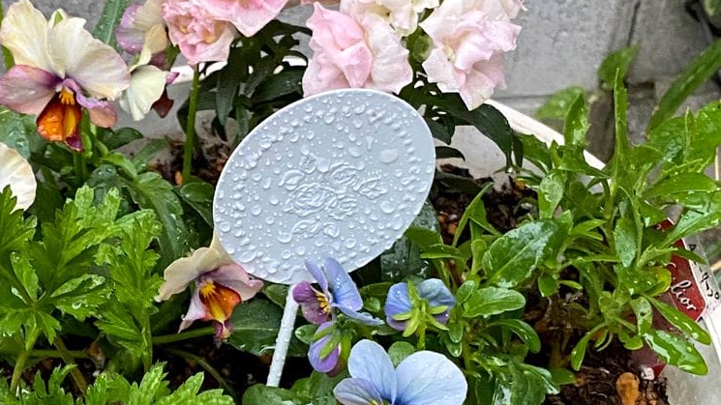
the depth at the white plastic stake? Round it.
21 inches
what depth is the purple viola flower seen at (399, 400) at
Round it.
20 inches
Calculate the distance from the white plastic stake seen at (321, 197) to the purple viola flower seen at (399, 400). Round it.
3 inches
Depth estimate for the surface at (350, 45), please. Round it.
21 inches
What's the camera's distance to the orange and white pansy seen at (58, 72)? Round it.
22 inches
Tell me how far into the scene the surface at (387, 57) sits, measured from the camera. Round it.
21 inches
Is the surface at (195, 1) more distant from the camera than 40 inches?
no
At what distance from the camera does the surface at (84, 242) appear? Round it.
21 inches
